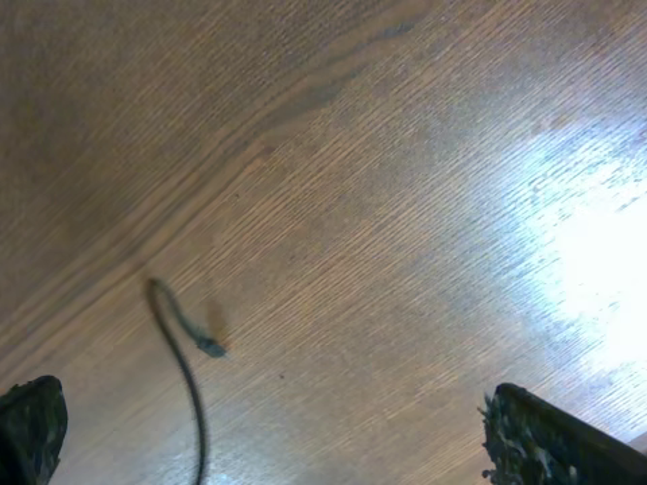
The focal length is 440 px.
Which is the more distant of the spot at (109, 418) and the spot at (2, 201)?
The spot at (109, 418).
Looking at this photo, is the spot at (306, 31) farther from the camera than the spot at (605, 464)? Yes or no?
Yes.
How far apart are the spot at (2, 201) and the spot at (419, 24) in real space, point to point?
Around 252 millimeters.
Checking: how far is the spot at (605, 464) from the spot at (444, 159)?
Around 197 millimeters.
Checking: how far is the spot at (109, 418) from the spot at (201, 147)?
Around 195 millimeters.
